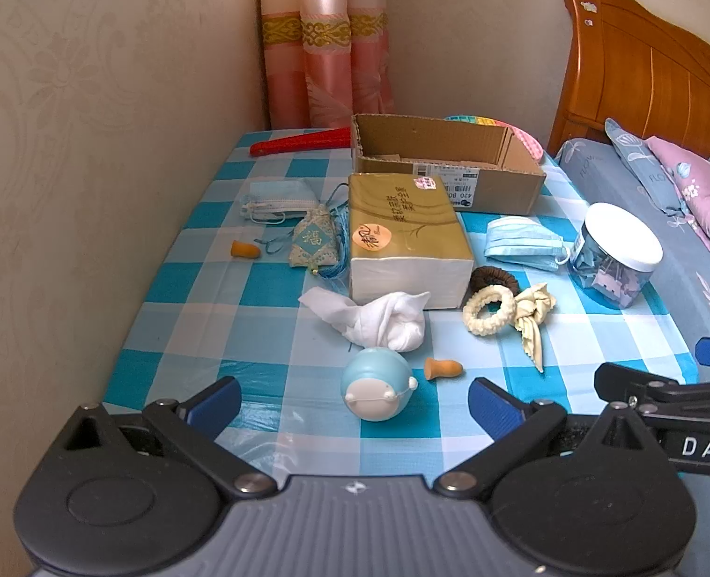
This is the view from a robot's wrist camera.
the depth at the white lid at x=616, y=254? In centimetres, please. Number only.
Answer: 26
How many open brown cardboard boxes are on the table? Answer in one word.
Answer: One
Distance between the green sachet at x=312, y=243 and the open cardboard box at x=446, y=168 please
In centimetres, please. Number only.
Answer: 17
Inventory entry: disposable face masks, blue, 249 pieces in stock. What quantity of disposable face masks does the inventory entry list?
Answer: 249 pieces
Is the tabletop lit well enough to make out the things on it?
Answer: Yes, the tabletop is bright and its objects are clearly visible.
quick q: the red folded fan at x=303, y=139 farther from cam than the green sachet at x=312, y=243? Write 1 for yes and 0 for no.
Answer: 1
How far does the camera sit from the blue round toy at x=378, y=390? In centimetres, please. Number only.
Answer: 20
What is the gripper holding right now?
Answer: Nothing, its jaws are empty.
